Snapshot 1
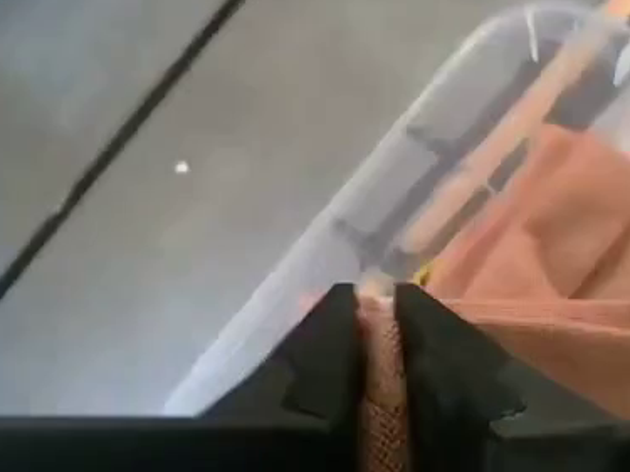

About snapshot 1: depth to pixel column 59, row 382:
6 ft
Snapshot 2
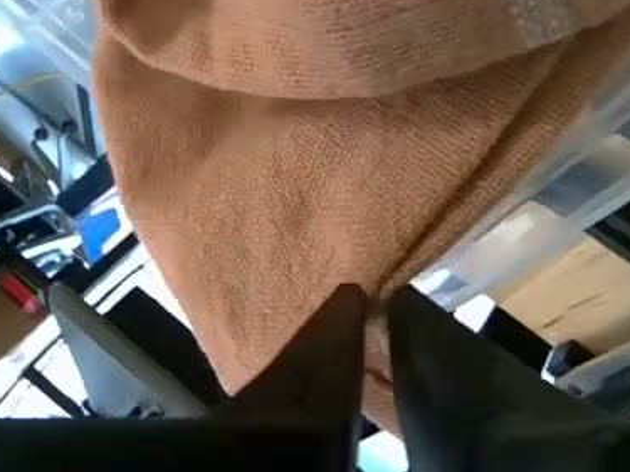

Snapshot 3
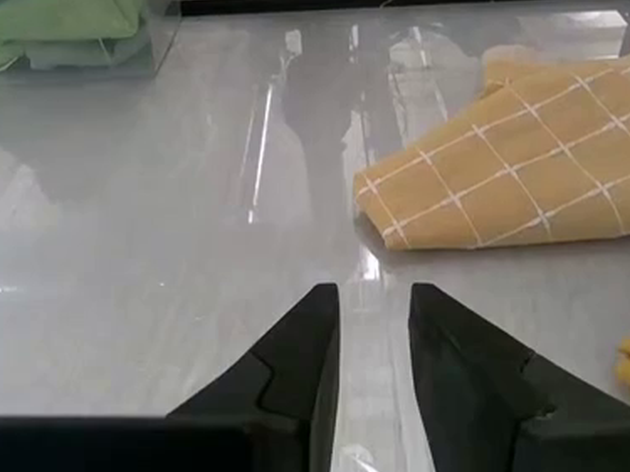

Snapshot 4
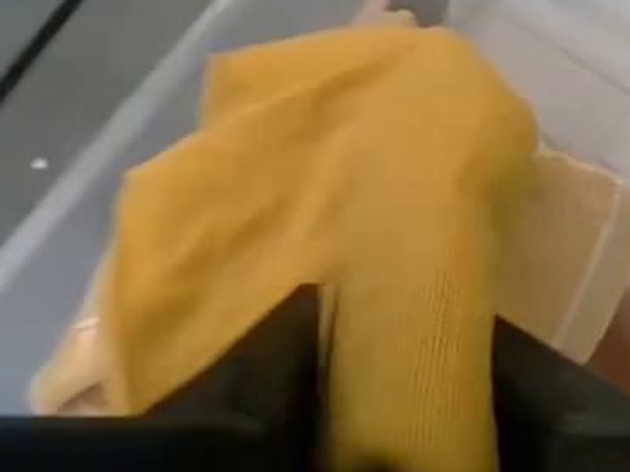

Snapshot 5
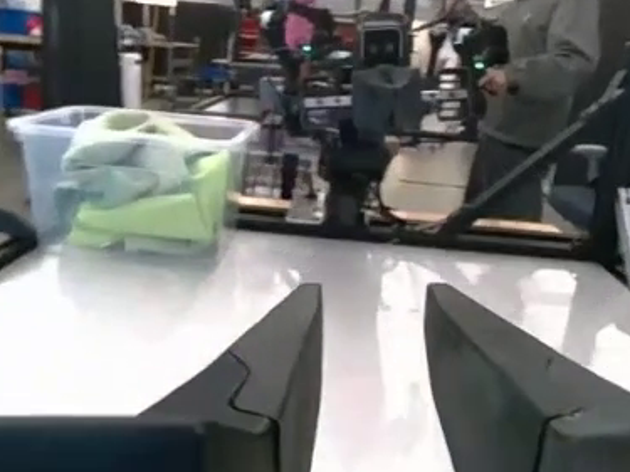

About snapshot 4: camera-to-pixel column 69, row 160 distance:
5 ft
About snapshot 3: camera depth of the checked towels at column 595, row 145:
1 ft
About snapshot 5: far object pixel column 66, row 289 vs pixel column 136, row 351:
pixel column 66, row 289
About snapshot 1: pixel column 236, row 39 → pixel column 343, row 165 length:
2 ft
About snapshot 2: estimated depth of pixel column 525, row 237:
1 ft
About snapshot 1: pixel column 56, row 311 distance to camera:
6 ft
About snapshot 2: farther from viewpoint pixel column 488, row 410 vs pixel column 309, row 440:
pixel column 488, row 410
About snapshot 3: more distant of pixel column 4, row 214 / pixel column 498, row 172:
pixel column 4, row 214
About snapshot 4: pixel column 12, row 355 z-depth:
1 ft
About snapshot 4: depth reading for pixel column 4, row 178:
5 ft
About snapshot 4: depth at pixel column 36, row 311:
1 ft
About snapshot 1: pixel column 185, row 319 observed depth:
5 ft
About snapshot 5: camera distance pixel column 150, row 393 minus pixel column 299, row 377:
1 ft
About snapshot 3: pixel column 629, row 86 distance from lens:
1 ft
